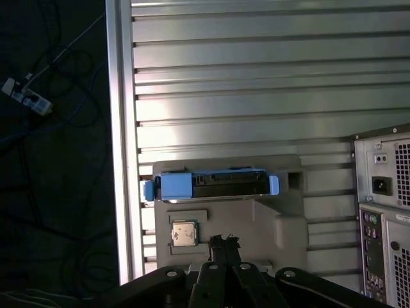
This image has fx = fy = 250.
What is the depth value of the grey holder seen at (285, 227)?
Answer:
It's roughly 22.9 cm from the lens.
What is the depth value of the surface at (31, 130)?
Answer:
It's roughly 114.2 cm from the lens.
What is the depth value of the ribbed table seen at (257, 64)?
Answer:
It's roughly 37.8 cm from the lens.
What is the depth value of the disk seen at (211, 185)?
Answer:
It's roughly 21.8 cm from the lens.
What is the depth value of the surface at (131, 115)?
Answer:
It's roughly 37.1 cm from the lens.
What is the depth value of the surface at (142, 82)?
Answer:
It's roughly 37.4 cm from the lens.
